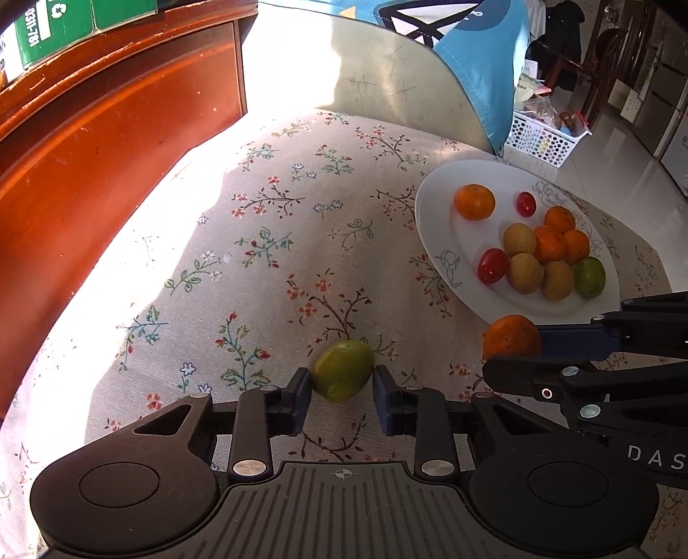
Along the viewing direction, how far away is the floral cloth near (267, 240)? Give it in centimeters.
23.2 centimetres.
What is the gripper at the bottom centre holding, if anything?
It is holding a small green fruit between its fingertips.
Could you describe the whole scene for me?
A black gripper reaches over a table covered with a light cloth printed with small flowers, holding a green fruit between its fingertips. A white plate of small orange, tan, red and green fruits sits to the right, with another dark gripper holding an orange fruit near it. Behind the table are a reddish-brown wooden panel, something blue, and a white basket on a shiny floor.
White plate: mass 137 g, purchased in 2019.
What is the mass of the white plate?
137 g
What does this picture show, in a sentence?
It shows robot grippers handling small fruits over a flower-patterned tablecloth, beside a white plate of more fruit.
